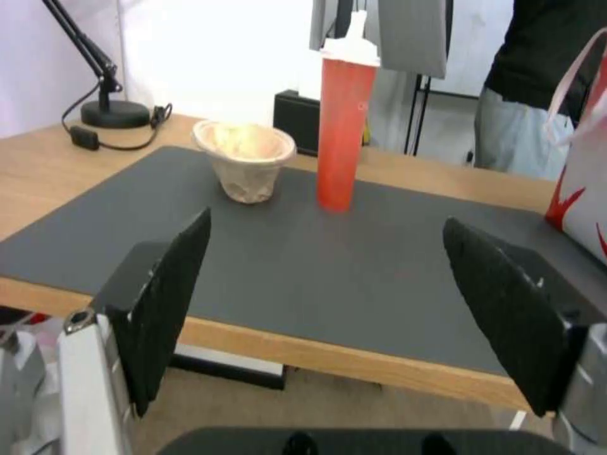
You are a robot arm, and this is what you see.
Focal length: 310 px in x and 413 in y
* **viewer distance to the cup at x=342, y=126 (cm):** 43.9
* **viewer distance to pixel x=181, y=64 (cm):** 87.3
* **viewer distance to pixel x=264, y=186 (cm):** 45.1
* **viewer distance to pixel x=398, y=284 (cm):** 35.0
